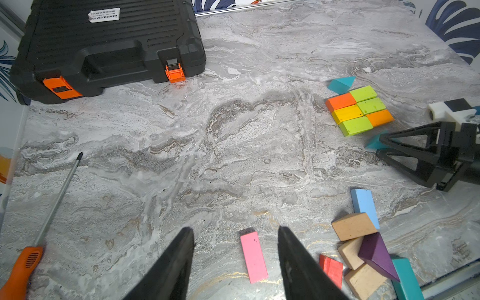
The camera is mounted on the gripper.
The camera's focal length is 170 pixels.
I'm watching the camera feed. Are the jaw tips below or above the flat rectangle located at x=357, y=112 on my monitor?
below
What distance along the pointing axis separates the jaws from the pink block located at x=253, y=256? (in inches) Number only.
3.8
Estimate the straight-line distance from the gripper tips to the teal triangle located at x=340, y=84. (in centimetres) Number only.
42.4
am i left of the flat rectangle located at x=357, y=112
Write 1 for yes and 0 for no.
1
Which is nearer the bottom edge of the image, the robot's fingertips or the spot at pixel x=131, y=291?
the spot at pixel x=131, y=291
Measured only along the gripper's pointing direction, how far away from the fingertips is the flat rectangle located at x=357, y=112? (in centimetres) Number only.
29.7
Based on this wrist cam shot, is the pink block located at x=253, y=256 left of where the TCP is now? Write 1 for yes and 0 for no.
0
